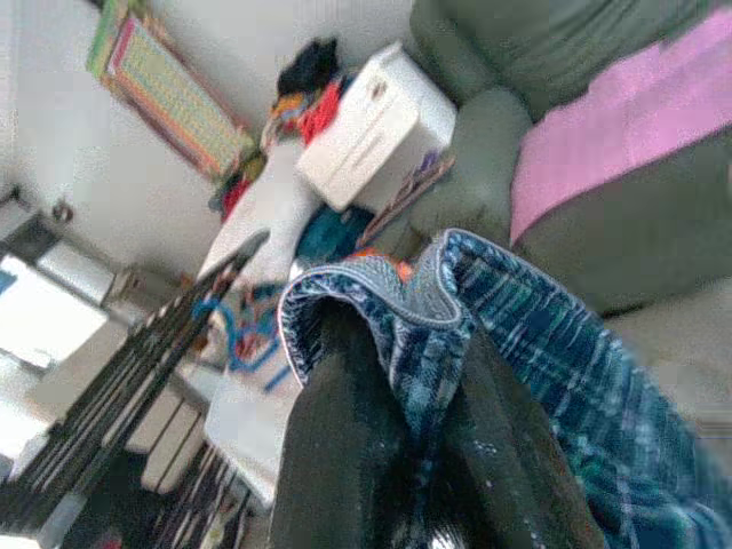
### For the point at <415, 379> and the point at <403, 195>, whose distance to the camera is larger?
The point at <403, 195>.

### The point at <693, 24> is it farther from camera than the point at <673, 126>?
Yes.

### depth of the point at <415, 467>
About 61 millimetres.

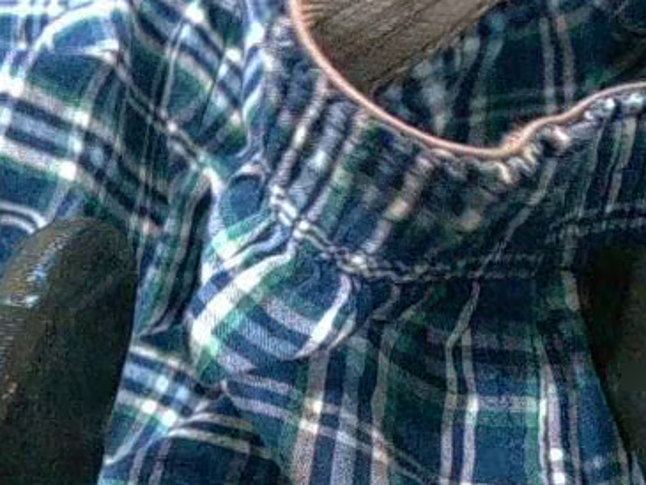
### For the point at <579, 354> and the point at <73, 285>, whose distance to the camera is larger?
The point at <579, 354>.

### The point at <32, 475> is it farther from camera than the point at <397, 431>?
No.

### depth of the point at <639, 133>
About 89 millimetres.

